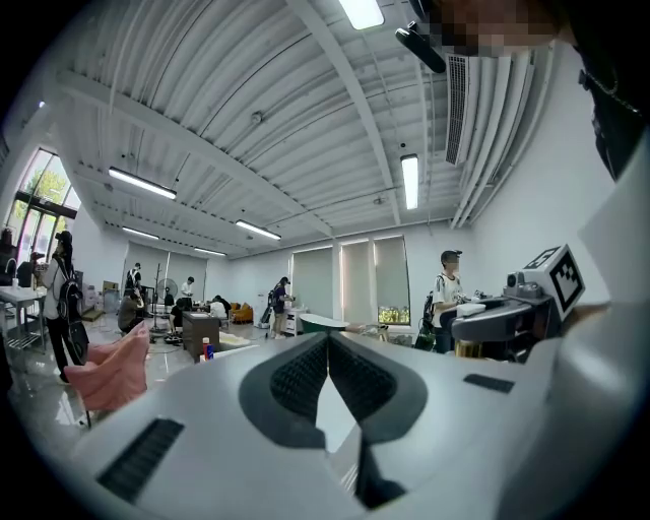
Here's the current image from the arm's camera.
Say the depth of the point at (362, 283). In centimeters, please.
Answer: 382.7 cm
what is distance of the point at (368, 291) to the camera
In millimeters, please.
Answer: 3717 mm
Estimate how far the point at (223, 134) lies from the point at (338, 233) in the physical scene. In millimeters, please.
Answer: 3213 mm
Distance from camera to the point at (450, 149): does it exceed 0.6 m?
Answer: yes
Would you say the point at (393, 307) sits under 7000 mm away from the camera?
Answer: yes
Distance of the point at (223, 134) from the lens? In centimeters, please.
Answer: 127.2 cm
